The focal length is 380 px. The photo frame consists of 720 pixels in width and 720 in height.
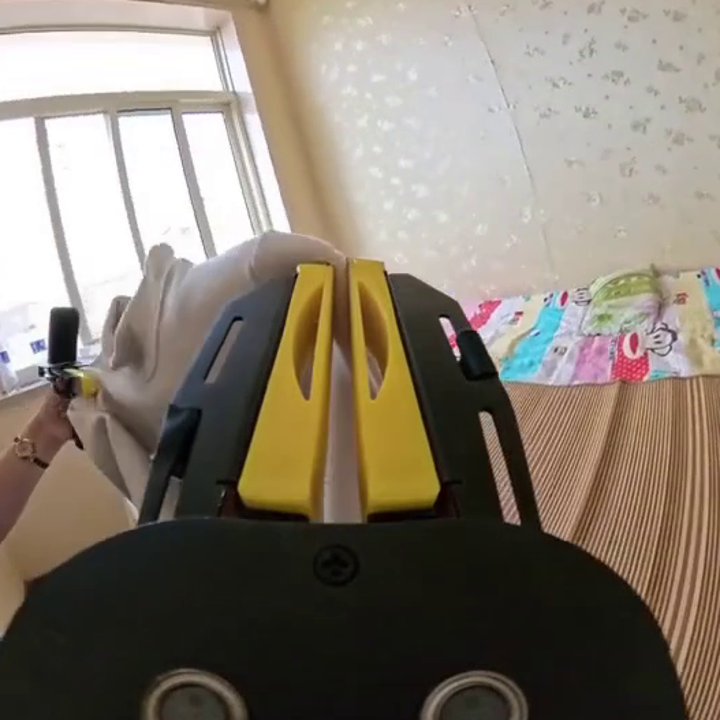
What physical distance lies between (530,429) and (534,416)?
1.81 inches

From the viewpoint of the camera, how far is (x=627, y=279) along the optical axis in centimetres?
111.0

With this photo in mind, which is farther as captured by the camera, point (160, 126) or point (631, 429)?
point (160, 126)

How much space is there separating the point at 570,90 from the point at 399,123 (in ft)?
2.599

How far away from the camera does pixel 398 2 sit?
1218 millimetres

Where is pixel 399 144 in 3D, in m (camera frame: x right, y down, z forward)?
(0.202, -0.996, 1.587)

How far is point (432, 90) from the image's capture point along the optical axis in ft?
4.488

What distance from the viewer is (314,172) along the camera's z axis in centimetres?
196.7

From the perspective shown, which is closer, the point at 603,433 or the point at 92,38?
the point at 603,433

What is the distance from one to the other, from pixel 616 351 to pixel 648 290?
325 millimetres

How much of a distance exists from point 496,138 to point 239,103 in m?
1.472

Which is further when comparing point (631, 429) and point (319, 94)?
point (319, 94)

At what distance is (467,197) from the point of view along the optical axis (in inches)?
59.77

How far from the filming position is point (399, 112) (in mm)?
1507

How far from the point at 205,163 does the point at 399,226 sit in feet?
3.690

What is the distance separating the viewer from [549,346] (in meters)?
1.090

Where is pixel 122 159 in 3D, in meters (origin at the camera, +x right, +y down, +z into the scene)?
(-1.190, -0.945, 1.474)

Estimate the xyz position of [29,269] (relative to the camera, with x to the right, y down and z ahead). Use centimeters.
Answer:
(-143.8, -31.2, 124.1)

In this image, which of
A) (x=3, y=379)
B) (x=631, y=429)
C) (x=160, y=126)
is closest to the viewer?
(x=631, y=429)

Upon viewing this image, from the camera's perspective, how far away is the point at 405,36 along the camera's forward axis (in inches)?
50.99

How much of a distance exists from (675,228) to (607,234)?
10.49 inches

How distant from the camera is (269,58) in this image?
67.07 inches

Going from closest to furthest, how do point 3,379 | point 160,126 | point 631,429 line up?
point 631,429, point 3,379, point 160,126
